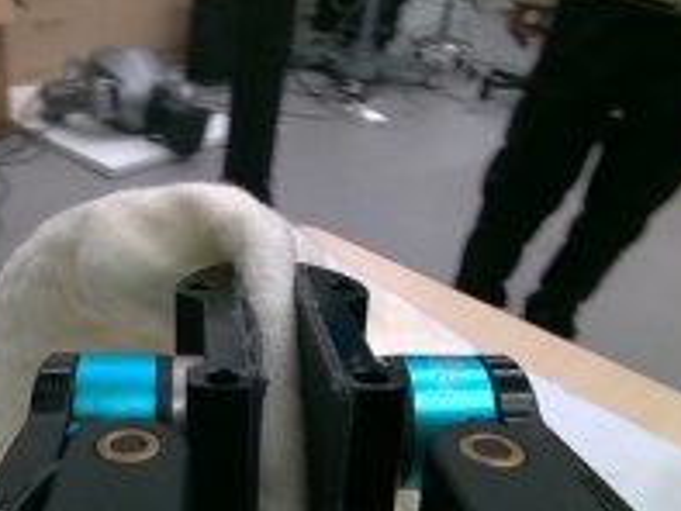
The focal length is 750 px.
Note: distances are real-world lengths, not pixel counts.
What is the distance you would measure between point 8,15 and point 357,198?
1299mm

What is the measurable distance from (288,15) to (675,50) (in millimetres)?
676

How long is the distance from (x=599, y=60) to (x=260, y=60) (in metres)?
0.614

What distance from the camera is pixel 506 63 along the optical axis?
4.314 m

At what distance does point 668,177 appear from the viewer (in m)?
1.612

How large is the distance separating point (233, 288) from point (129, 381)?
0.073ft

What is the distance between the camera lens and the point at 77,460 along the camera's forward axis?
2.47 inches

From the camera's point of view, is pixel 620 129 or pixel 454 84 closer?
pixel 620 129

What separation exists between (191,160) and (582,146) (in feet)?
4.518

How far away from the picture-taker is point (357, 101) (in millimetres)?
3595

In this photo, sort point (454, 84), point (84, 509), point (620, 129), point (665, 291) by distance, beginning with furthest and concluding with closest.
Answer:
point (454, 84) → point (665, 291) → point (620, 129) → point (84, 509)

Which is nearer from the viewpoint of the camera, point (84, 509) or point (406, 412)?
point (84, 509)

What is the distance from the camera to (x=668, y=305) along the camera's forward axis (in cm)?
236.6

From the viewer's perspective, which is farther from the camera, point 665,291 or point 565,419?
point 665,291

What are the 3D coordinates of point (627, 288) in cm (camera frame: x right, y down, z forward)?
(82.6, 10.2, 242.4)

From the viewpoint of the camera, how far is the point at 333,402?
0.272 feet

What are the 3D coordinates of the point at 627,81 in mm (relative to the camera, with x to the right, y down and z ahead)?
(508, -316, 1512)

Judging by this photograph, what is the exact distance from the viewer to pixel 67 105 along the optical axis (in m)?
2.632

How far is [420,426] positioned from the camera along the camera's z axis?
8.4 cm

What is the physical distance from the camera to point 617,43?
146.4 centimetres

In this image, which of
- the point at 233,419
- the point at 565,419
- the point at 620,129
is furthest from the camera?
the point at 620,129

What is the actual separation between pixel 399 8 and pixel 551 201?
113.06 inches

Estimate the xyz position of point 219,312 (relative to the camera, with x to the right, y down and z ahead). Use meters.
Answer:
(-0.015, 0.007, 0.092)
